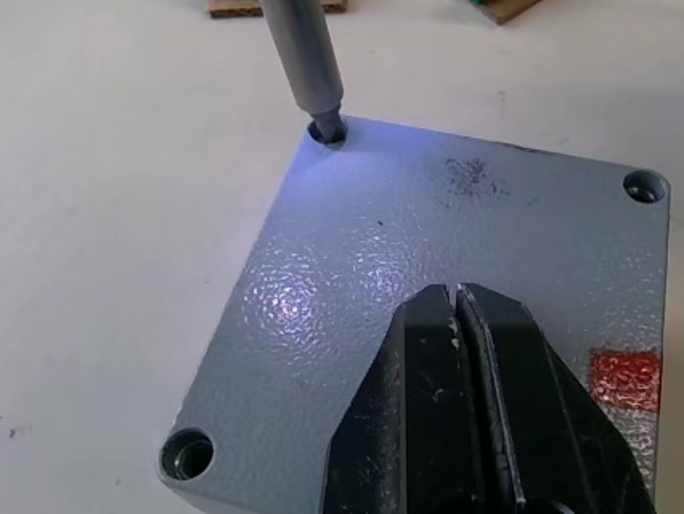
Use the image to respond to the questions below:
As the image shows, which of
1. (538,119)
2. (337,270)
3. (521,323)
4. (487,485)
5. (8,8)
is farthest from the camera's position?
(8,8)

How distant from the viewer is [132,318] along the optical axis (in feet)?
0.55

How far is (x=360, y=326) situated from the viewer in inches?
4.11

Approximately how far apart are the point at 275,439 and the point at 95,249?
10.6cm

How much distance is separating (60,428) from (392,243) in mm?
97

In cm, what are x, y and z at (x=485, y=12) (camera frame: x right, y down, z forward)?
(5.1, -8.7, 21.8)

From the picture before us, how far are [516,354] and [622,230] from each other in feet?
0.14

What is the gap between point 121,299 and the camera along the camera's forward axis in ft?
0.56

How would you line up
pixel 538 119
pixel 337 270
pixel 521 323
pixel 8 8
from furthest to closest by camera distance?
pixel 8 8 > pixel 538 119 > pixel 337 270 > pixel 521 323

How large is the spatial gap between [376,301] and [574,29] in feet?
0.51

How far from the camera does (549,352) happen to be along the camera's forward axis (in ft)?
0.27

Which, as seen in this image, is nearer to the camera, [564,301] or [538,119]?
[564,301]

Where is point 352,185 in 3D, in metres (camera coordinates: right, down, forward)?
(0.002, -0.013, 0.119)

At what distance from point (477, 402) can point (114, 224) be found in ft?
0.45

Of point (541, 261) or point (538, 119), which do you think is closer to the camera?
point (541, 261)

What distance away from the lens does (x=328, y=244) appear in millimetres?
113

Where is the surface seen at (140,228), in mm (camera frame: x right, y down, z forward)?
(-56, -8, 182)

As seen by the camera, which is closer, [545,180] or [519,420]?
[519,420]

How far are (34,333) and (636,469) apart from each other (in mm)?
152

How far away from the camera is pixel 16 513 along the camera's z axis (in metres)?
0.14

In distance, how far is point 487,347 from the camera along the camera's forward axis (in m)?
0.08

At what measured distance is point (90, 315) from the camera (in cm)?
16.9

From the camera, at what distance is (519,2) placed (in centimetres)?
21.9
